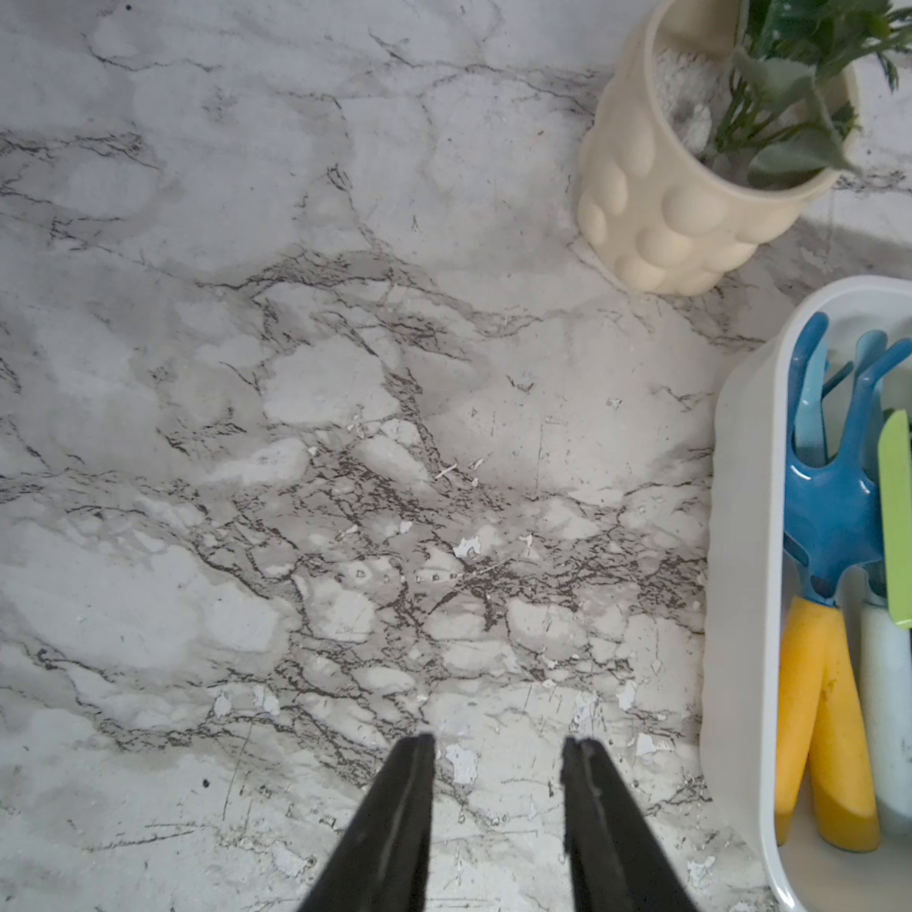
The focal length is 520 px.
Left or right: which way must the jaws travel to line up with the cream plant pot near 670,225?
Right.

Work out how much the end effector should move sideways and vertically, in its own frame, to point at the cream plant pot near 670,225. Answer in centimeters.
7 centimeters to the right / 8 centimeters up.

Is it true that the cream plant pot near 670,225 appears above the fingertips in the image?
Yes.

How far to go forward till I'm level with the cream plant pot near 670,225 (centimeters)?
Around 17 centimeters.

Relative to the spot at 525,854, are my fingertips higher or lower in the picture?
Higher.

